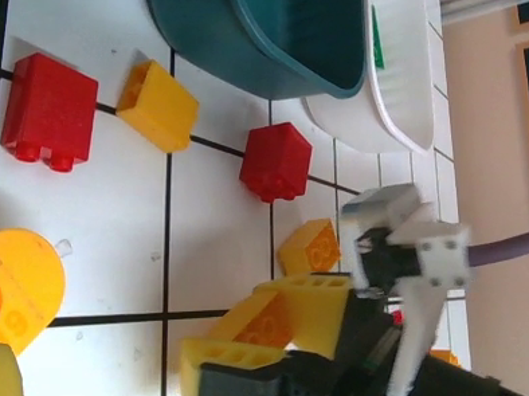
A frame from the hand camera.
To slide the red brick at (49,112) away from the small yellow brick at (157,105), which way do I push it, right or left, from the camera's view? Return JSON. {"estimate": "left"}
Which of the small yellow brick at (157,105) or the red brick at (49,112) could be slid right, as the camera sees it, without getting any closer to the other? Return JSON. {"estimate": "the small yellow brick"}
